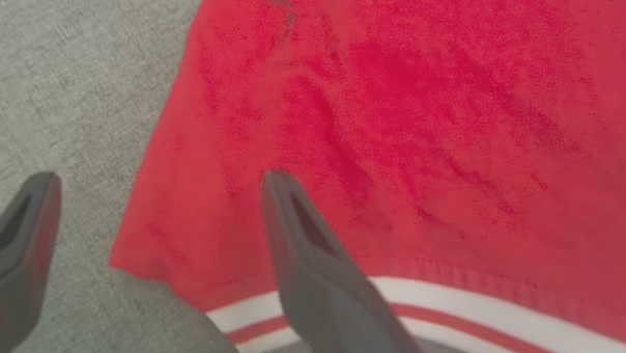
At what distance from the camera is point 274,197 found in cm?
9.7

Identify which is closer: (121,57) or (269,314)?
(269,314)

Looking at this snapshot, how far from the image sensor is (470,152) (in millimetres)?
146

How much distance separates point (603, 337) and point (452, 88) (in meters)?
0.069

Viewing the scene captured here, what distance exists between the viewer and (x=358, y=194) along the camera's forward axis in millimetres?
146

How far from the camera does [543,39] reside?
150 millimetres

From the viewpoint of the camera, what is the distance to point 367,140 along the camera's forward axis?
14.8 cm

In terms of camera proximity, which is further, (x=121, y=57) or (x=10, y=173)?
(x=121, y=57)

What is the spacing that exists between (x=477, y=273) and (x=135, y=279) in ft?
0.294

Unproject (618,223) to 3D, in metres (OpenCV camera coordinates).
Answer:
(0.072, 0.011, 0.143)

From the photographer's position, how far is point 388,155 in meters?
0.147

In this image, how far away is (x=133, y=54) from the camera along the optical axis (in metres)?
0.166

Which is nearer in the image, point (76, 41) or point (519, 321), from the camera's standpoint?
point (519, 321)

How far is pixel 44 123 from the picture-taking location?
0.147 metres

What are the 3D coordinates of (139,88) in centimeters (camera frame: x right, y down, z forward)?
(-5.7, -3.0, 16.2)

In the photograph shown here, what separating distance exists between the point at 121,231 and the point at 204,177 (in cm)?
2.8

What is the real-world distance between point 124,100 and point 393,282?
3.87 inches

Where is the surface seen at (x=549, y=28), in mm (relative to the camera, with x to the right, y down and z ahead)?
(61, -40, 150)

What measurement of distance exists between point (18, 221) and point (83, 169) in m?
0.069

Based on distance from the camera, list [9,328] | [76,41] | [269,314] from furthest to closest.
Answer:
[76,41]
[269,314]
[9,328]

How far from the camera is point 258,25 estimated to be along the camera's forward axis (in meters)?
0.170

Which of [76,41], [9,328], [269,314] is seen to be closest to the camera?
[9,328]

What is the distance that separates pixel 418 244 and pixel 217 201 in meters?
0.053
